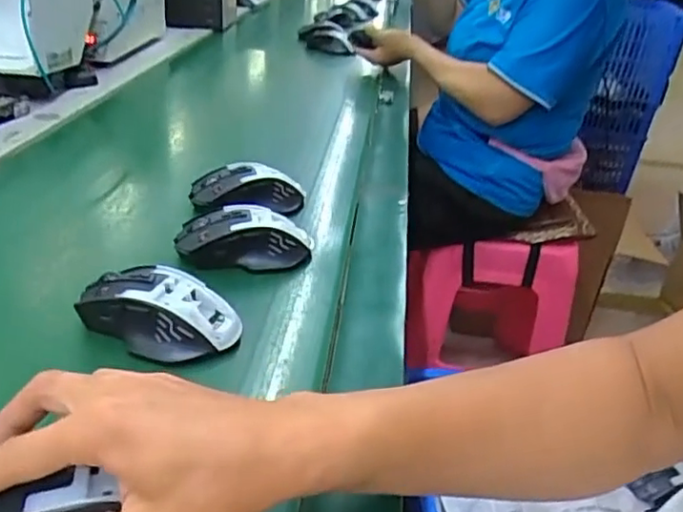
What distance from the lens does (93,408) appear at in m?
0.252

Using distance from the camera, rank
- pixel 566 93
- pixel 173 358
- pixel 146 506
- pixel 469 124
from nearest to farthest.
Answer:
pixel 146 506
pixel 173 358
pixel 566 93
pixel 469 124

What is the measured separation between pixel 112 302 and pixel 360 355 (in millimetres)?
173

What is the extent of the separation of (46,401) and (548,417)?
0.796 feet

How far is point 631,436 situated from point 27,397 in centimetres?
30.3

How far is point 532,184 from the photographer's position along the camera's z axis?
1177mm

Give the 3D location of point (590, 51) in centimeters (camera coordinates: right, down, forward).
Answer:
(39.4, -32.2, 103.1)

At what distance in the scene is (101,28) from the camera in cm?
103.6

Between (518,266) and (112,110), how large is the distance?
2.601ft

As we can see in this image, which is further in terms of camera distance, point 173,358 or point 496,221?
point 496,221

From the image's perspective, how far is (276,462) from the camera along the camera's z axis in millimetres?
254

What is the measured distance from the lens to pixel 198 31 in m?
1.454

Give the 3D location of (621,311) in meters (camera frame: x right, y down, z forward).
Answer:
(0.821, 0.165, 1.884)

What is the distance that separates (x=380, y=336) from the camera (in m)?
0.455

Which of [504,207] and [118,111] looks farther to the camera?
[504,207]

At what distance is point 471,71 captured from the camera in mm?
1060

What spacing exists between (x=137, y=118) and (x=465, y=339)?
3.261ft

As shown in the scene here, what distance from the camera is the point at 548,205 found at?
1229 mm

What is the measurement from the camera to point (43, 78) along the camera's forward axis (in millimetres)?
864

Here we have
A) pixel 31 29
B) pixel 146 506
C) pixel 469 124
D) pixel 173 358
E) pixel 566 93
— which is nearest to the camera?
pixel 146 506

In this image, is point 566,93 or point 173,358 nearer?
point 173,358

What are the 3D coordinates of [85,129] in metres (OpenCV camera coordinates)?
(-0.419, -0.206, 1.020)

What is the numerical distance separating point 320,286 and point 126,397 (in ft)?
0.871
